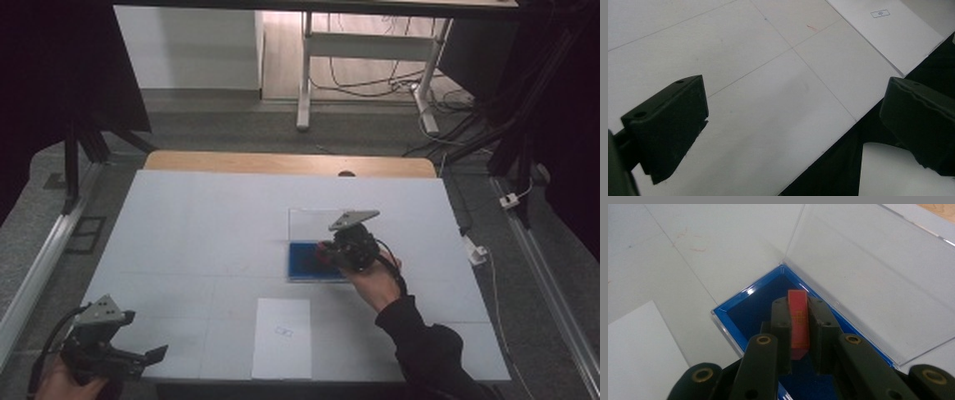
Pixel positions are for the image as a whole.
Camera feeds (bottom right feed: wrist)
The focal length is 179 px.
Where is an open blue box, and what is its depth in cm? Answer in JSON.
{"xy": [749, 305], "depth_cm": 15.9}
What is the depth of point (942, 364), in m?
0.151
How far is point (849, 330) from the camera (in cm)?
14.7
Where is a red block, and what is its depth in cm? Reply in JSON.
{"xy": [798, 322], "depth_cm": 9.4}
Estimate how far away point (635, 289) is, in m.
0.187
